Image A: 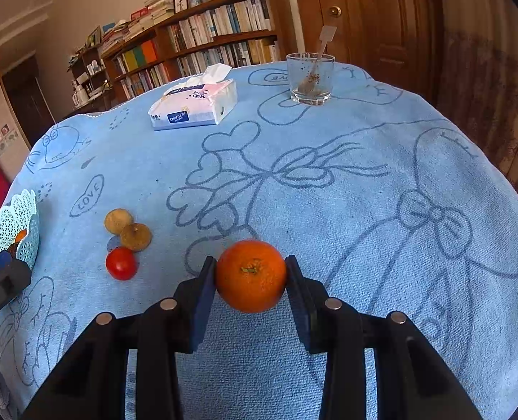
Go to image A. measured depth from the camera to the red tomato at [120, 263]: 14.7 centimetres
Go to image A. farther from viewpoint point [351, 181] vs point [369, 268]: point [351, 181]
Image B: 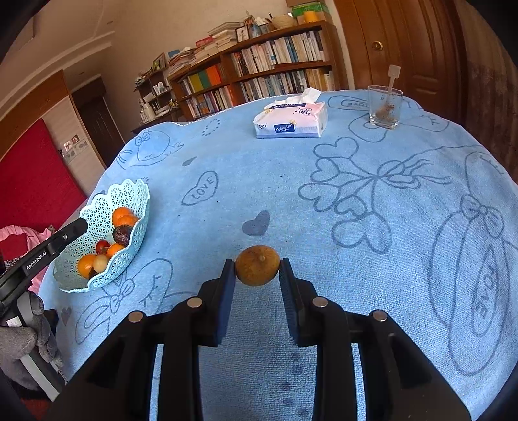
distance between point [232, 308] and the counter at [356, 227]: 13.9 centimetres
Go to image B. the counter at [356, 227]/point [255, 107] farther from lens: point [255, 107]
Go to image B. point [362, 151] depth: 26.1 centimetres
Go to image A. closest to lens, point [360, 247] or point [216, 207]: point [360, 247]
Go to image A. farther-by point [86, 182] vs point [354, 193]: 9.3 centimetres
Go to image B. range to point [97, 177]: 268.2 centimetres
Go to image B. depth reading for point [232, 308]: 15.7 centimetres
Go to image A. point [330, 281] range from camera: 13.3 centimetres
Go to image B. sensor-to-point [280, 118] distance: 32.9 centimetres
